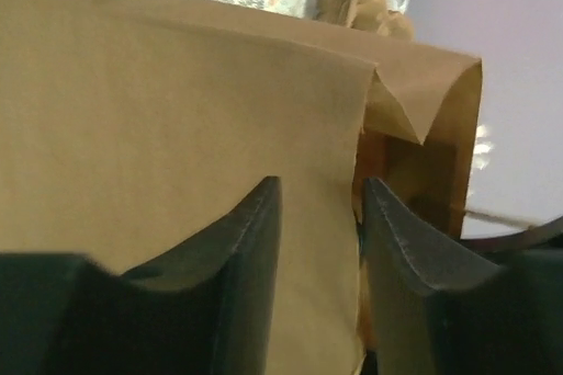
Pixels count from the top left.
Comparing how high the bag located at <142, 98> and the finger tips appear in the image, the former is higher.
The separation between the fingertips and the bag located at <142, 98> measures 0.124 metres.
